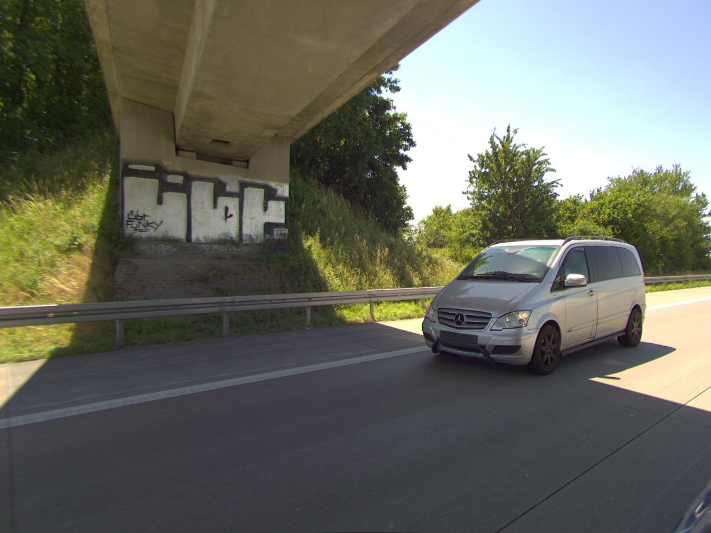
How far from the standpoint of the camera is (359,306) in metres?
14.1

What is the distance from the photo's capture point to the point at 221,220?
15.9 m

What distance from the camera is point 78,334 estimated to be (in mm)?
9112

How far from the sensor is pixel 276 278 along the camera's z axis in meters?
14.2

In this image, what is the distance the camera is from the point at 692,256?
4150cm

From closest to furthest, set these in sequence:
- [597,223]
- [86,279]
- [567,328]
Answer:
[567,328]
[86,279]
[597,223]

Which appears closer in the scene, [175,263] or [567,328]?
[567,328]

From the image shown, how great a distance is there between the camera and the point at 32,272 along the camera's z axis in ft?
34.3

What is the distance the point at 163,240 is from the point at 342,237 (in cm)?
638

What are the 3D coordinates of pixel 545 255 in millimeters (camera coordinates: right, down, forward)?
(3939, -223, 9027)

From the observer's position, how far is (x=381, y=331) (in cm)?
933

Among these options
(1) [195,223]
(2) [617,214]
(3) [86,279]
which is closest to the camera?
(3) [86,279]

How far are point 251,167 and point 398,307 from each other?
7.50m

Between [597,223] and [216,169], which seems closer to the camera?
[216,169]

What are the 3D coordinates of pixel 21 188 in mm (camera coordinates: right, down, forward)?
(-10886, -2470, 14760)

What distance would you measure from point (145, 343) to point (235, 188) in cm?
801

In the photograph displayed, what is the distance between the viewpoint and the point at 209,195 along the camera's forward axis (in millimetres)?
15598

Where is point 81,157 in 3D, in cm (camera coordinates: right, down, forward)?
(-1052, -403, 1728)

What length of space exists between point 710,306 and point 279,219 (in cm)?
1549

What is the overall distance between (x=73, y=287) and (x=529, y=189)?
29512 millimetres

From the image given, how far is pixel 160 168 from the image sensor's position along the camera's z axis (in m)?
14.6

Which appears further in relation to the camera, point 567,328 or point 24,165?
point 24,165

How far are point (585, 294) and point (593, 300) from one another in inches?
9.7
